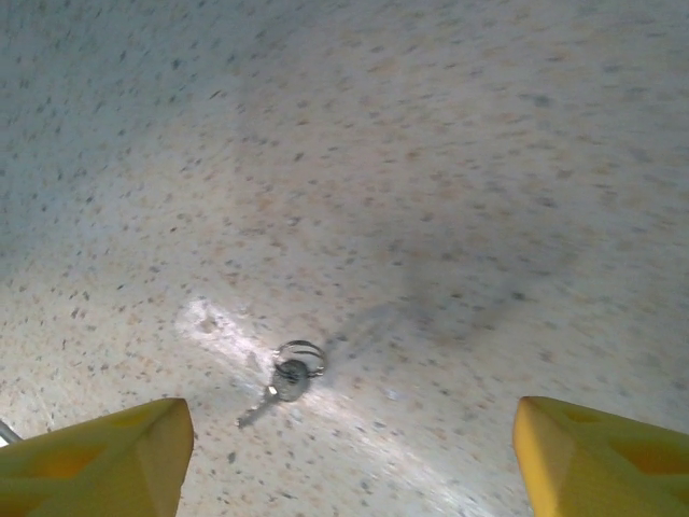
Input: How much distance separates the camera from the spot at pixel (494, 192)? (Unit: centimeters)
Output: 16.1 centimeters from the camera.
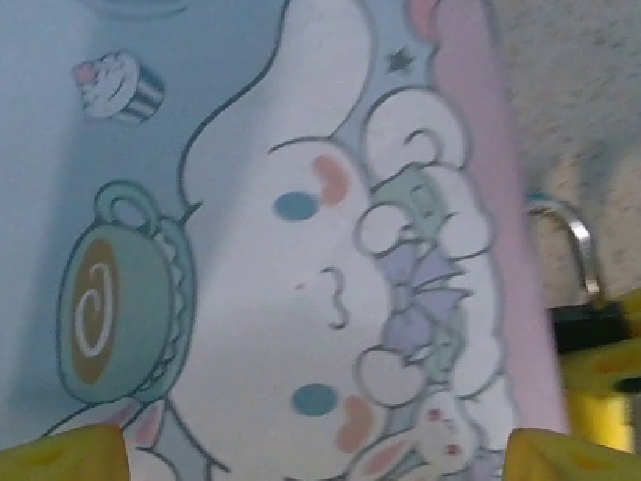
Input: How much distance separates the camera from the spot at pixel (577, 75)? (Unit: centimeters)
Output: 21.6 centimeters from the camera.
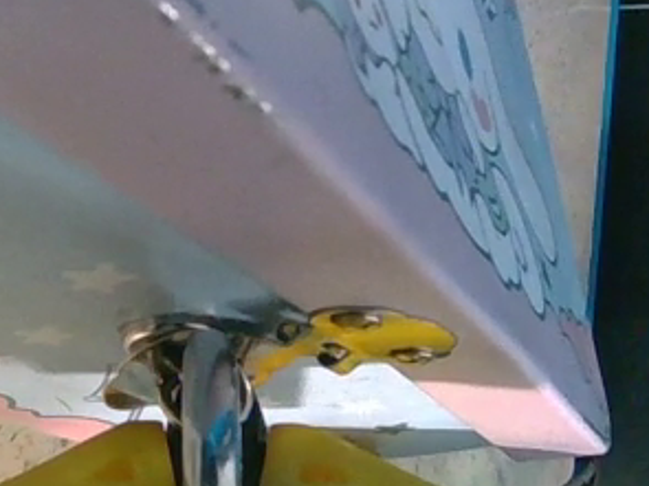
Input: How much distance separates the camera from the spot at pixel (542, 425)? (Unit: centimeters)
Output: 12.7 centimeters from the camera.
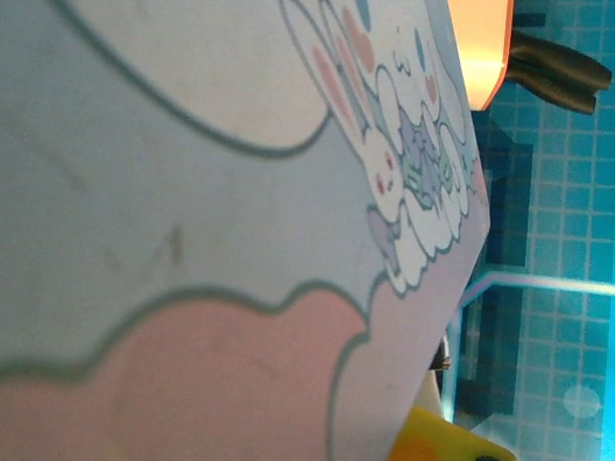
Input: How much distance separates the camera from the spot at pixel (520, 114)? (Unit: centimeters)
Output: 64.5 centimeters from the camera.
